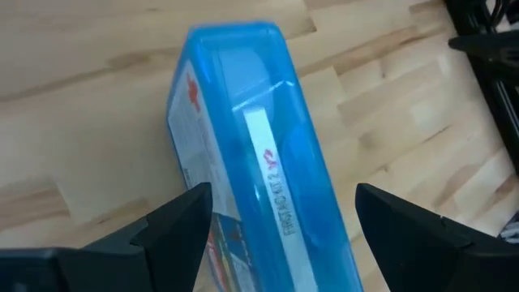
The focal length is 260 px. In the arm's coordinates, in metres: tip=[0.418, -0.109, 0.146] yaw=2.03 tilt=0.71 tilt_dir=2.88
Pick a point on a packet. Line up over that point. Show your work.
Packet: at (268, 154)
Going straight down, the gripper lands at: (286, 194)
Offset right in the picture ≈ -0.013 m
Offset up in the picture ≈ 0.014 m
Picture right, in the arm's axes = (cos(yaw), sin(yaw)) = (cos(2.03), sin(2.03)) = (-0.443, 0.896)
Picture up, in the arm's axes = (-sin(yaw), cos(yaw)) = (-0.896, -0.443)
Move = offset right × picture right + offset up × picture up = -0.013 × (-0.443, 0.896) + 0.014 × (-0.896, -0.443) = (-0.007, -0.018) m
New position = tip + move = (0.418, -0.109) + (-0.007, -0.018) = (0.411, -0.127) m
Length of the move = √((-0.007)² + (-0.018)²) = 0.019 m
Lined up to begin with (within 0.02 m)? 0.019 < 0.02, so yes
